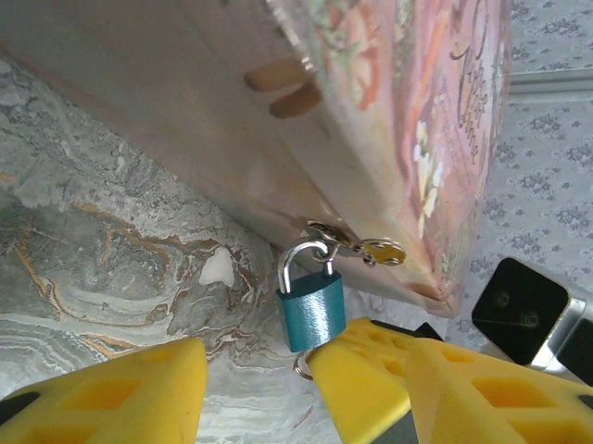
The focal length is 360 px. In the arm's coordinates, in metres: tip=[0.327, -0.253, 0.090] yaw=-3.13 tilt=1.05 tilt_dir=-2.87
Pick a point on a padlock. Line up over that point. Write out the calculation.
Padlock: pixel (311, 300)
Spot straight below the gripper: (131, 295)
Gap right in the picture ~ 0.025 m
Gap up in the picture ~ 0.003 m
Picture right, in the arm's axes = (cos(yaw), sin(yaw)) = (cos(-3.13), sin(-3.13)) = (-1.000, -0.012)
Picture up, in the arm's axes = (-sin(yaw), cos(yaw)) = (0.012, -1.000)
Move = gap right * picture right + gap up * picture up = 0.025 * (-1.000, -0.012) + 0.003 * (0.012, -1.000) = (-0.025, -0.003) m
Goal = tip + move = (0.327, -0.253) + (-0.025, -0.003) = (0.302, -0.256) m
Length of the move = sqrt((-0.025)**2 + (-0.003)**2) = 0.025 m
Lined up before moving (within 0.02 m)? 0.025 >= 0.02, so no
